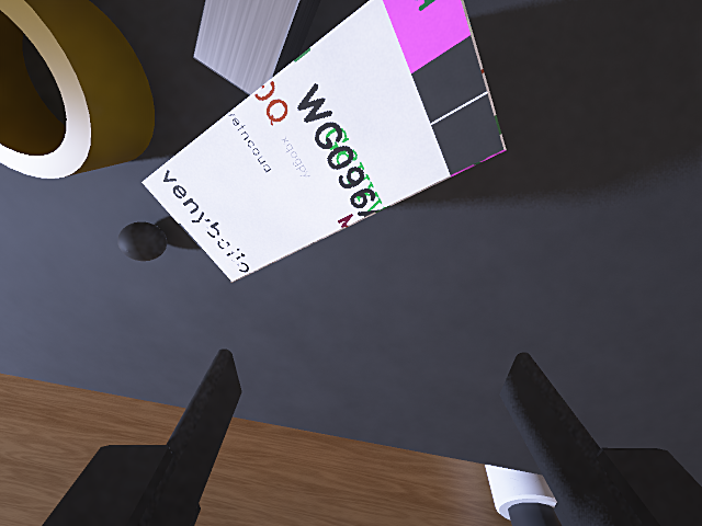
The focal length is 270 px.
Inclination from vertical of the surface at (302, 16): 0 degrees
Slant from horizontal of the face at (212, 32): 0 degrees
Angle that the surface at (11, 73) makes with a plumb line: 0 degrees
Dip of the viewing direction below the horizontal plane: 58 degrees
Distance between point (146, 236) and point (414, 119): 0.226 metres
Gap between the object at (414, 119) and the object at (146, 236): 0.108 metres
